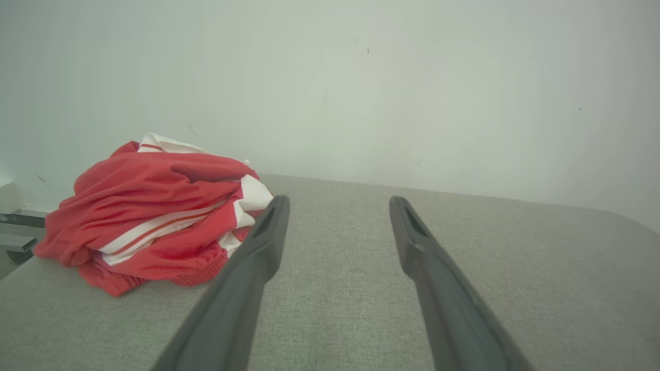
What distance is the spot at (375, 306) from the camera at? 0.238 m
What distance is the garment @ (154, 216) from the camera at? 0.242 m
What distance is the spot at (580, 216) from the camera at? 0.480 m
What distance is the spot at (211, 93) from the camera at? 0.573 m
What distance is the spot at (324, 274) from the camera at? 0.264 m
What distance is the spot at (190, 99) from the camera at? 0.577 m
